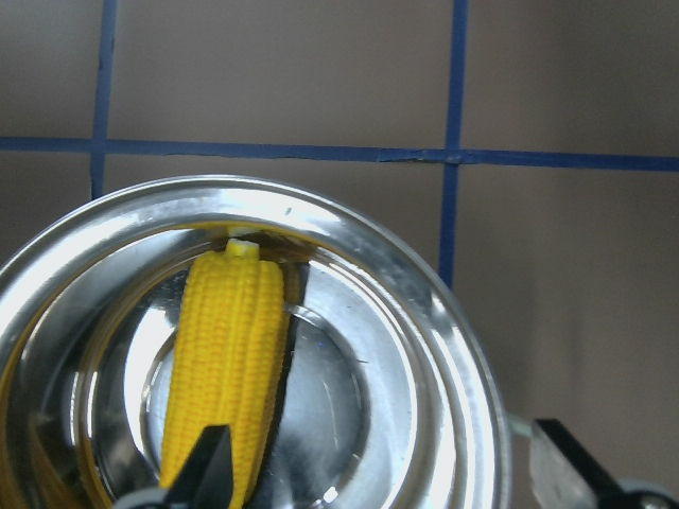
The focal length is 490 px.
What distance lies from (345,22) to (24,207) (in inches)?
10.02

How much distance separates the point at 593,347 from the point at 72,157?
0.374 m

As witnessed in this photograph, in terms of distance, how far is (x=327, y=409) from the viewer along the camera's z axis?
299 millimetres

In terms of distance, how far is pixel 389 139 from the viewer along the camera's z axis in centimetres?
33.3

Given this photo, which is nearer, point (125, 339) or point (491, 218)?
point (125, 339)

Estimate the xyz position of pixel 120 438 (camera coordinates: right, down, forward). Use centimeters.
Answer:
(-12.8, 10.6, 28.6)

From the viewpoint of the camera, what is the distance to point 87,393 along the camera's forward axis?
0.906 feet

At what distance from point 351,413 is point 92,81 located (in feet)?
0.930

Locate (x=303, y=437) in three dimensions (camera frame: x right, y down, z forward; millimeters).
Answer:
(-22, 110, 298)

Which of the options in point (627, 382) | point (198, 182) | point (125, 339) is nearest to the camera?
point (198, 182)

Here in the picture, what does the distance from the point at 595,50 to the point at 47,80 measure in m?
0.377

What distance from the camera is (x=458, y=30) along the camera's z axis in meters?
0.336

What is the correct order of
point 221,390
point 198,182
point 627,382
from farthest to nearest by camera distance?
point 627,382 → point 221,390 → point 198,182

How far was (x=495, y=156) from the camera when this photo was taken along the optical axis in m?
0.331

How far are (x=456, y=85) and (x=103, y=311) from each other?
0.859 feet

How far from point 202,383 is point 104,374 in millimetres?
63

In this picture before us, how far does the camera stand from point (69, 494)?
0.862ft

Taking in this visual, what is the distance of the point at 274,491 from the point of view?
0.294 meters

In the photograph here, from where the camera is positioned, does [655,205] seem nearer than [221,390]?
No

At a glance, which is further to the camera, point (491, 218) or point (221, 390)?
point (491, 218)

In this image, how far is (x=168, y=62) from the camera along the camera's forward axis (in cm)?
34.0

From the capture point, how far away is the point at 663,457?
321mm

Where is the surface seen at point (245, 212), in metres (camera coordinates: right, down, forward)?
(-0.042, -0.019, 0.216)
